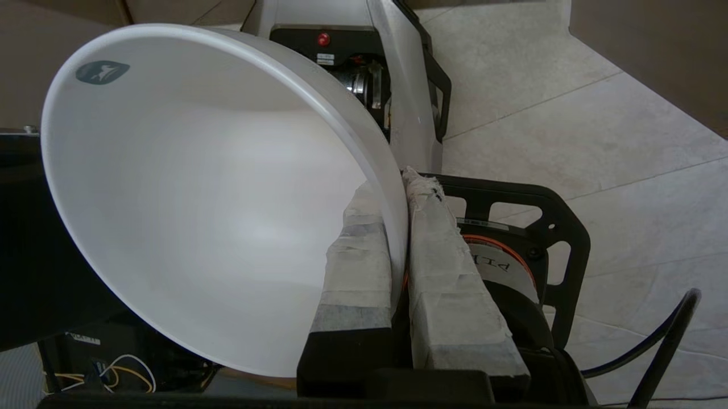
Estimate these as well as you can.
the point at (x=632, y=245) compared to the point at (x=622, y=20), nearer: The point at (x=622, y=20).
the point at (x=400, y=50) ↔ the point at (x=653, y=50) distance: 475 millimetres.
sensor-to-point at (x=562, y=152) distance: 1072 millimetres.
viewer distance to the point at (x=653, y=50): 459 millimetres.
